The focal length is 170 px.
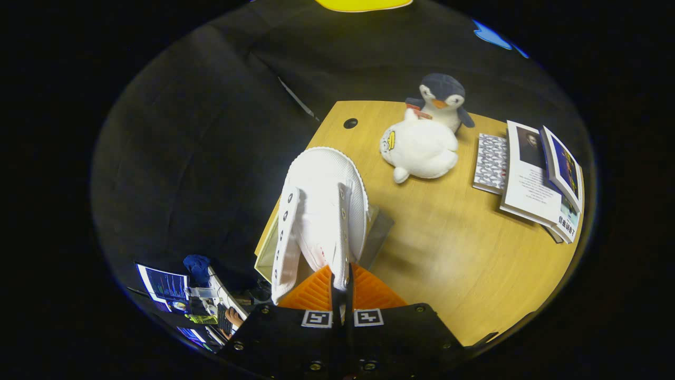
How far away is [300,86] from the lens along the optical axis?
0.710m

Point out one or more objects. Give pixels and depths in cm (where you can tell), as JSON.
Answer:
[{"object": "storage box", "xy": [377, 232]}, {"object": "tabletop", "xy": [453, 248], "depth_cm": 31.2}, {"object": "white shoe", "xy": [321, 211]}]

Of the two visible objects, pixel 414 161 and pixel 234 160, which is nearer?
pixel 414 161

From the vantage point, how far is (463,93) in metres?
0.227

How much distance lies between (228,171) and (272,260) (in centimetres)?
67.9

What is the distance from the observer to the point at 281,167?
39.07 inches

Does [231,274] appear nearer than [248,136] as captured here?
No

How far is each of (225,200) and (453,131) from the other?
1050mm

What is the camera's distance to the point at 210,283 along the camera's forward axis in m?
0.694

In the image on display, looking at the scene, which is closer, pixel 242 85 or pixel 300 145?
pixel 242 85

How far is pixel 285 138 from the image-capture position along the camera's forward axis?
0.920 m

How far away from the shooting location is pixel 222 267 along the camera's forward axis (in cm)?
88.1

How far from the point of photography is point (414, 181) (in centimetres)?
40.9

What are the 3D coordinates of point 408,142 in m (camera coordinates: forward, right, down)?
(0.332, 0.142, -0.133)

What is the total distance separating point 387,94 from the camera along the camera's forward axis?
1.774 feet

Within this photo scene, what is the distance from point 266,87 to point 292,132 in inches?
14.11

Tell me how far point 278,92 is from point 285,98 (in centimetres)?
6.3

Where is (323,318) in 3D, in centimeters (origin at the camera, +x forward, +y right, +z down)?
(6.1, -0.9, 6.5)
